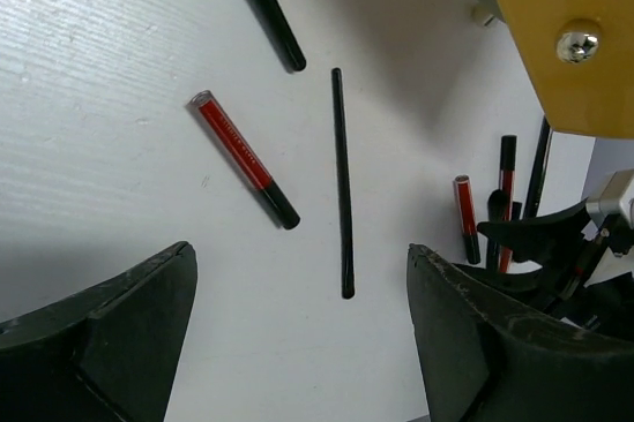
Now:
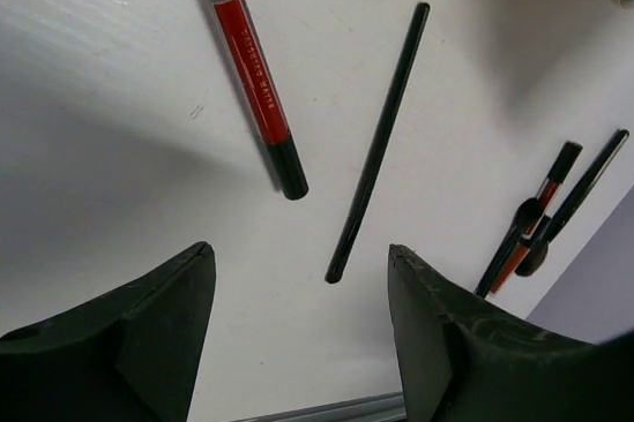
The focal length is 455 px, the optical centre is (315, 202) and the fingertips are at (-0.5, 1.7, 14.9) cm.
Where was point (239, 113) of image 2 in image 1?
[234, 175]
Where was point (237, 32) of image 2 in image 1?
[217, 119]
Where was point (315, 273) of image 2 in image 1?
[332, 292]
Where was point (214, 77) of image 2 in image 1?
[210, 155]
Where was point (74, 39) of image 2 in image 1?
[120, 153]
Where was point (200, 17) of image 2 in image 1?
[191, 119]
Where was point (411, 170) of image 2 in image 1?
[377, 189]
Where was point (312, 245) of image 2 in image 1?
[320, 267]
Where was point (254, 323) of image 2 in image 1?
[296, 347]
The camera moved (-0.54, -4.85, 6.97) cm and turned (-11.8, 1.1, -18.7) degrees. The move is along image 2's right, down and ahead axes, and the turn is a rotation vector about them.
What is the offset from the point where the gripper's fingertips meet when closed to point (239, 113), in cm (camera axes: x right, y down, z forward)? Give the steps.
Match in image 1: (234, 175)
Lens distortion: small
With the camera's turn undone = (234, 175) rotated by (11.8, -1.1, 18.7) degrees = (251, 52)
Shift in y = 52 - 113 = -61 px
Pixels from centre = 52 - 202 = -150 px
Depth = (focal length * move down - pixels from centre * move ahead) / shift = (455 * (-4.85) - (-150) * 6.97) / (-61) = (-2206.75 - (-1045.5)) / (-61) = -1161.25 / (-61) = 19.0 cm
Right of the camera = (x - centre x) * depth / focal length = (239 - 315) * 19.0 / 455 = -3.2 cm
Down from the camera = (y - centre y) * depth / focal length = (113 - 202) * 19.0 / 455 = -3.7 cm
Offset = (right, down, depth) - fingertips = (-3.2, -3.7, 19.0) - (-0.5, 1.7, 14.9) = (-2.7, -5.4, 4.1) cm
If I closed now, would that point be between the fingertips? no
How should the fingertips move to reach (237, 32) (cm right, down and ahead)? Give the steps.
Match in image 1: (217, 119)
Lens distortion: small
With the camera's turn undone = (217, 119) rotated by (11.8, -1.1, 18.7) degrees = (251, -13)
Shift in y = -13 - 32 = -45 px
Pixels from centre = -13 - 202 = -215 px
Depth = (focal length * move down - pixels from centre * move ahead) / shift = (455 * (-4.85) - (-215) * 6.97) / (-45) = (-2206.75 - (-1498.55)) / (-45) = -708.2 / (-45) = 15.7 cm
Right of the camera = (x - centre x) * depth / focal length = (237 - 315) * 15.7 / 455 = -2.7 cm
Down from the camera = (y - centre y) * depth / focal length = (32 - 202) * 15.7 / 455 = -5.9 cm
Offset = (right, down, depth) - fingertips = (-2.7, -5.9, 15.7) - (-0.5, 1.7, 14.9) = (-2.2, -7.6, 0.8) cm
If I closed now, would that point be between the fingertips? no
